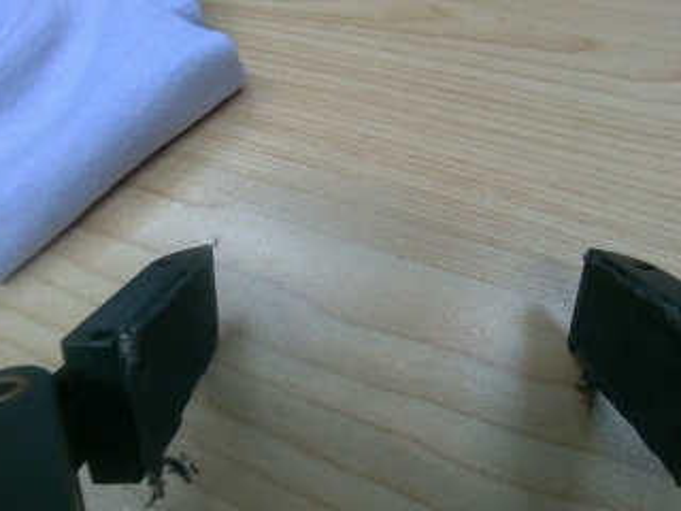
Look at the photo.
Prompt: Tell me which of the lavender sock near 35,118 and the spot at 594,356 sits nearer to the lens.
Response: The spot at 594,356

Prompt: is the spot at 141,92 more distant from the lens than the spot at 637,371
Response: Yep

Prompt: depth of the spot at 499,454
Response: 9.0 centimeters

Prompt: how far the spot at 499,454 from the lavender sock near 35,118
Response: 13.2 centimeters

Prompt: Not the pixel distance, the real one: how far is the spot at 307,473 from the spot at 637,371?
Response: 6.1 centimeters

Prompt: In the actual world, the spot at 665,135 is how far from the spot at 241,45?
Response: 12.9 centimeters

